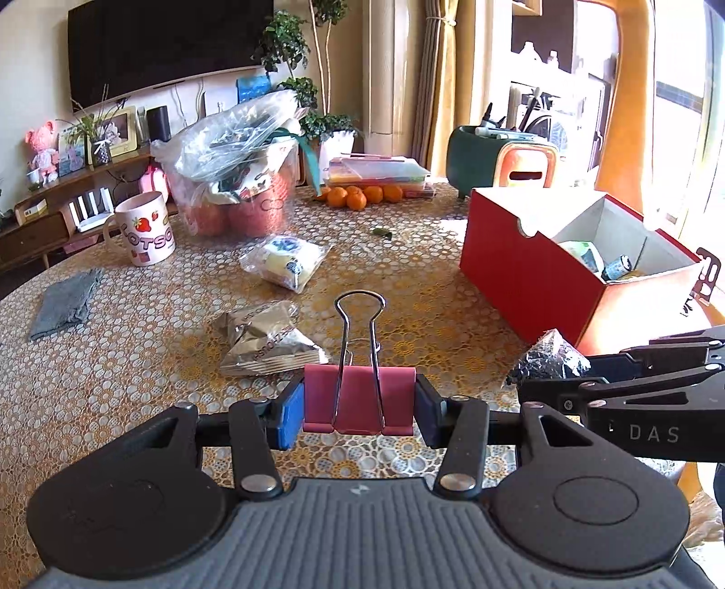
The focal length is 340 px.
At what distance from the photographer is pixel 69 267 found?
0.45 m

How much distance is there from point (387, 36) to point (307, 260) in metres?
1.64

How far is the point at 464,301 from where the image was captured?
14.63 inches

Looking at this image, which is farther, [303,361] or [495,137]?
[495,137]

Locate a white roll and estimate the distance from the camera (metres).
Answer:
[286, 262], 0.365 metres

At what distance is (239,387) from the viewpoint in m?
0.27

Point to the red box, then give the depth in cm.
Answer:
[535,271], 28.6 cm

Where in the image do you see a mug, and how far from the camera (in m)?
[145,230], 0.411 m

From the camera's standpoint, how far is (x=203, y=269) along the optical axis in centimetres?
42.9

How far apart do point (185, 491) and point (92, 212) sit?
2.09 m

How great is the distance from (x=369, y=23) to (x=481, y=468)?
6.421 feet

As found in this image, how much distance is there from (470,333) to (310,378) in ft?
0.77

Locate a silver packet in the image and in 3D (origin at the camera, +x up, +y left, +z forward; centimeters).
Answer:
[268, 337], at (-3.0, 7.6, 27.7)

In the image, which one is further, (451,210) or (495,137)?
(451,210)

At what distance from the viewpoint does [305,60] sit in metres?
1.44

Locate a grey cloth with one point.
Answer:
(66,303)

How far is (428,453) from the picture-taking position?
8.93 inches

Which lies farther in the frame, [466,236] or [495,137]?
[495,137]

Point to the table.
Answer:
(136, 363)

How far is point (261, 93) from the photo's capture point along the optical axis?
161.6 cm

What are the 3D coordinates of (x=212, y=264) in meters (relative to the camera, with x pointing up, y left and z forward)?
(0.051, 0.202, 0.437)

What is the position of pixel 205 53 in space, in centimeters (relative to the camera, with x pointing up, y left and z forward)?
(132.0, 81.2, 130.8)

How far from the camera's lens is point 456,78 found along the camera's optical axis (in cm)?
143.0
